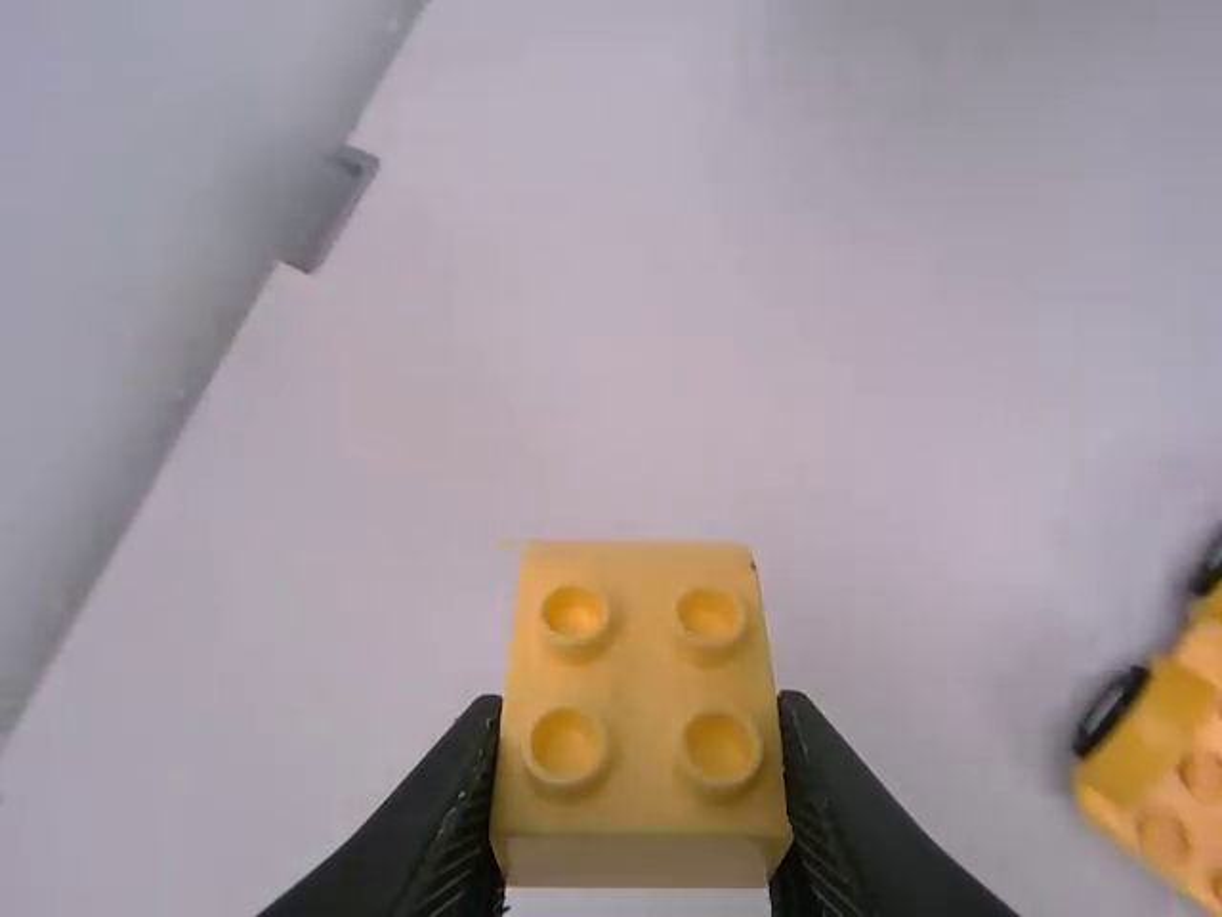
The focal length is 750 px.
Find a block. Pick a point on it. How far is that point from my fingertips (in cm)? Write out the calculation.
Where the fingertips would meet: pixel (631, 736), depth ≈ 9.5 cm
Block: pixel (638, 763), depth ≈ 8.4 cm
Ahead = object depth − fingertip depth = 8.4 − 9.5 = -1.1 cm
Right of the fingertips ≈ 0.1 cm
Down from the fingertips ≈ -0.1 cm
Straight-line distance = √(ahead² + right² + down²) = √((-1.1)² + 0.1² + (-0.1)²) = 1.1 cm
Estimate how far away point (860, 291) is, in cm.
24.3
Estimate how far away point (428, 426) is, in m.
0.302
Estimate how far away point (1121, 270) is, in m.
0.212
